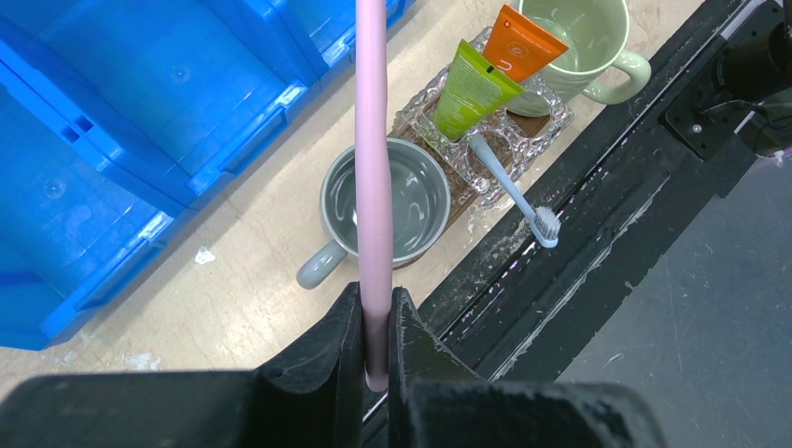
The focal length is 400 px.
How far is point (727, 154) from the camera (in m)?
0.44
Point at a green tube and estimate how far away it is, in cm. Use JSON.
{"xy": [479, 89], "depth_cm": 24.9}
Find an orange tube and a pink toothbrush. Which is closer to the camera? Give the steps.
Orange tube: pixel (523, 47), depth ≈ 24.9 cm
Pink toothbrush: pixel (372, 167), depth ≈ 9.8 cm
Depths: 9.8 < 24.9
Answer: pink toothbrush
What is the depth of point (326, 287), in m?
0.39
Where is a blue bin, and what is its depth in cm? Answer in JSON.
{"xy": [158, 88], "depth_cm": 37.7}
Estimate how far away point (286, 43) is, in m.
0.30
